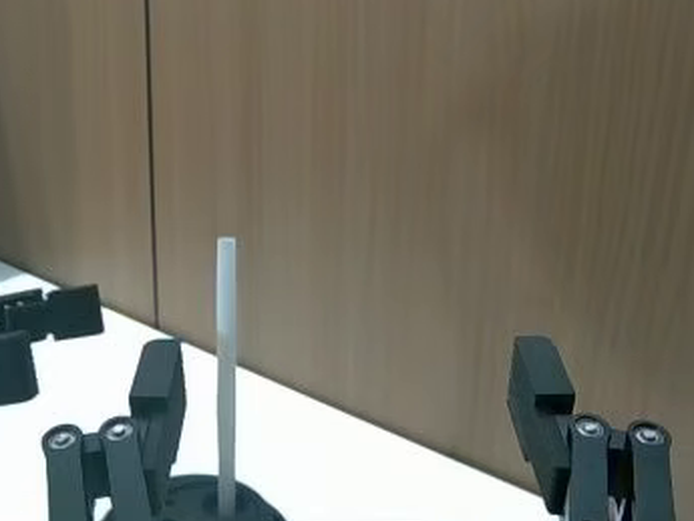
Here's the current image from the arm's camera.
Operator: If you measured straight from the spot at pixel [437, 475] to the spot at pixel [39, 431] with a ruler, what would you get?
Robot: 29.3 centimeters
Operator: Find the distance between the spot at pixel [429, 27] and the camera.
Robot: 49.5 centimeters
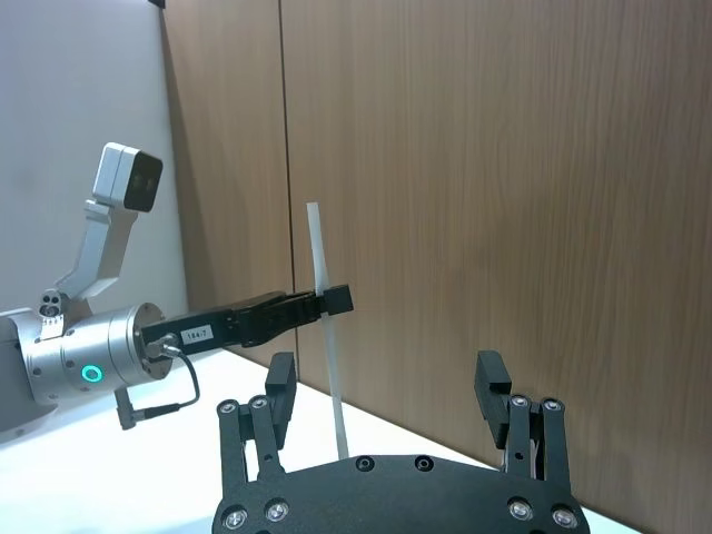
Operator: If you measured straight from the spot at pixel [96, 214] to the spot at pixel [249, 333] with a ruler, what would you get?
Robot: 13.5 centimeters
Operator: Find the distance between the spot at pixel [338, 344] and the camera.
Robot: 65.5 centimeters
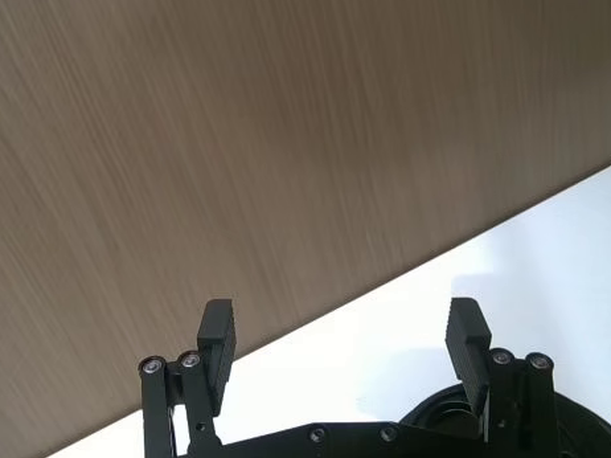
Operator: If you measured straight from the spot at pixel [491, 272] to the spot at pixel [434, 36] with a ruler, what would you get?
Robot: 19.5 centimeters
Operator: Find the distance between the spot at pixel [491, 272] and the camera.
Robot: 42.3 centimeters
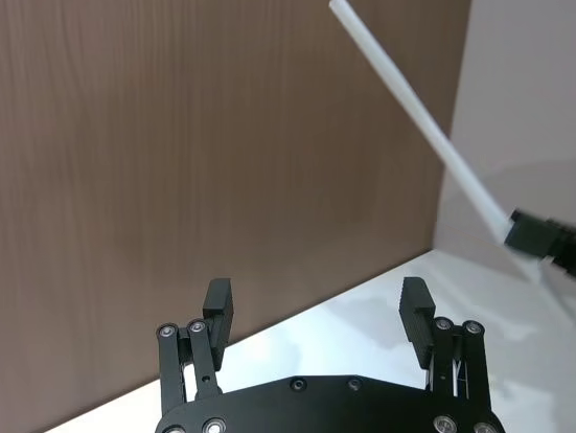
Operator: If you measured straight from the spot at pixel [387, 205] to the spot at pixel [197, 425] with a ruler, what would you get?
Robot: 61.0 centimeters
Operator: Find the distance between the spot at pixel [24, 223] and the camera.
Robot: 33.5 centimeters
